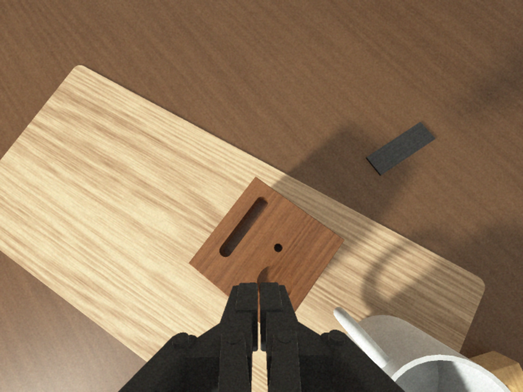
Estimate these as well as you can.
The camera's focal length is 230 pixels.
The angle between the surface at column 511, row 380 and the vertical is 90°.
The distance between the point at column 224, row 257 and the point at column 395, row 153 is 8.6 in.
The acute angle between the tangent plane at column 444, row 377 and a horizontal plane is 90°.
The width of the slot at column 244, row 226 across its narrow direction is 0.4 in.
